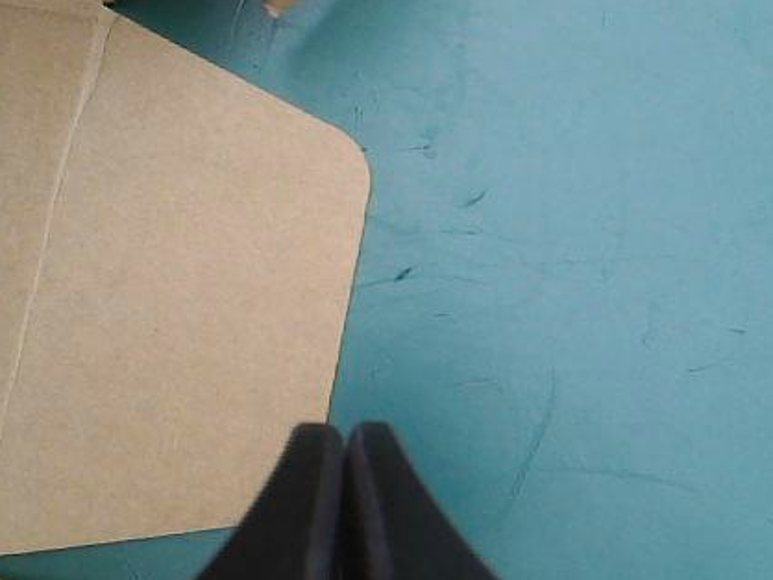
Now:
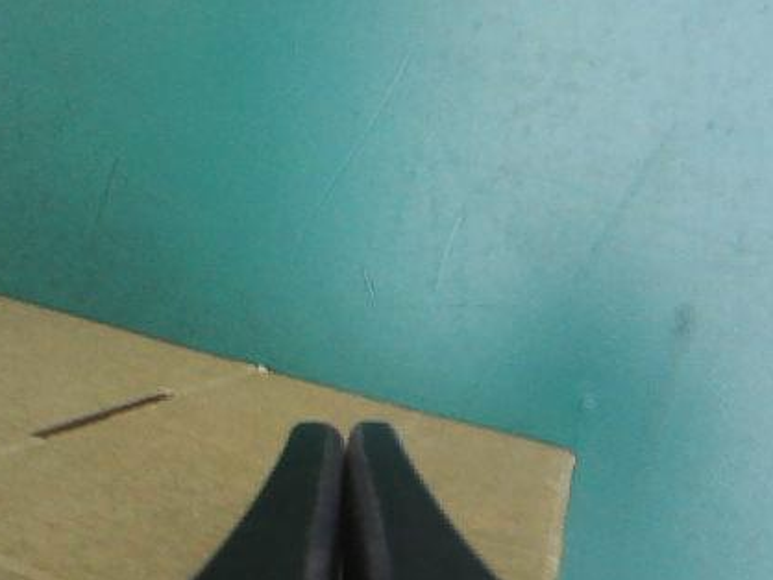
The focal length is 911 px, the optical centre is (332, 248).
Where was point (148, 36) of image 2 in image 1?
out of view
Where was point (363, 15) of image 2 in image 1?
out of view
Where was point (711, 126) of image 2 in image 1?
out of view
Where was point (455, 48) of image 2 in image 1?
out of view
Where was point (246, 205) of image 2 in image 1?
out of view
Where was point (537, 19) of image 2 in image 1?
out of view
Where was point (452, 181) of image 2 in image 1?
out of view
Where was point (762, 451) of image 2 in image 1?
out of view
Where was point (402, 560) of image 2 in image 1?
on the gripper
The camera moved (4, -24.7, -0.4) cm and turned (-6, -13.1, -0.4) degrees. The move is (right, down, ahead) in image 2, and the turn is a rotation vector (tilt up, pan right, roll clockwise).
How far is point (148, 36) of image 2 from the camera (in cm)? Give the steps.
Match in image 1: out of view, so can't triangulate
Depth by eye ≈ 31.8 cm
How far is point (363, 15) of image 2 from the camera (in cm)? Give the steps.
Match in image 1: out of view, so can't triangulate
Depth by eye ≈ 29.7 cm
